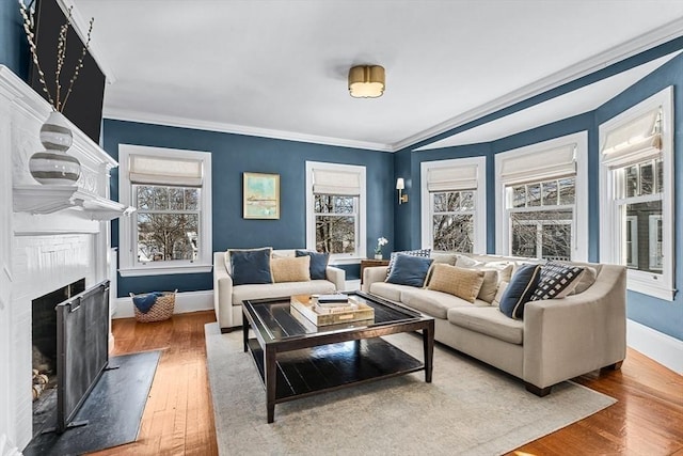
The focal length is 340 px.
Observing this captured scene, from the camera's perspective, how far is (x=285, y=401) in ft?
6.47

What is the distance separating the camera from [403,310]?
8.89 ft

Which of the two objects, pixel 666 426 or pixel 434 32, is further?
pixel 434 32

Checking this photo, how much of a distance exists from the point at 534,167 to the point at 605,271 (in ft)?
6.83

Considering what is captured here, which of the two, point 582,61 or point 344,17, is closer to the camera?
point 344,17

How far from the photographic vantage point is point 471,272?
328 cm

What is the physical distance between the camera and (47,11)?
1.79 metres

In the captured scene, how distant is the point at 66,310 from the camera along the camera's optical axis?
1.86 m

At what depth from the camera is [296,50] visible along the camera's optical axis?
8.97ft

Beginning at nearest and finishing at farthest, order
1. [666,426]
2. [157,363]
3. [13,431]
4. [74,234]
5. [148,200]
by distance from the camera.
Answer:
[13,431]
[666,426]
[74,234]
[157,363]
[148,200]

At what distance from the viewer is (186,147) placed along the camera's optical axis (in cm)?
452

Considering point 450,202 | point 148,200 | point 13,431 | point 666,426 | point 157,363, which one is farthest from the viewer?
point 450,202

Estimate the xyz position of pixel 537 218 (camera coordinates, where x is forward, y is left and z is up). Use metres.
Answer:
(4.43, -2.54, 0.12)

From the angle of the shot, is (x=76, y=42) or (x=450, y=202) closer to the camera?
(x=76, y=42)

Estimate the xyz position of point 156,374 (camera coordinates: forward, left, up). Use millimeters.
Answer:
(2631, 1430, -1129)

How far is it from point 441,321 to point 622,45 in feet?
8.68

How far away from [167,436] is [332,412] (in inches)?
36.3

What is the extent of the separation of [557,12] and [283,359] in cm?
308

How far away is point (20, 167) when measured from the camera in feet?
5.47

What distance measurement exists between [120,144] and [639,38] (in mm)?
5252

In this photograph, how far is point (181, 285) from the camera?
4.50 metres

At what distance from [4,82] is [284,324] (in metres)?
1.91

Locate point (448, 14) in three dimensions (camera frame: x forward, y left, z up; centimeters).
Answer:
(229, -72, 143)
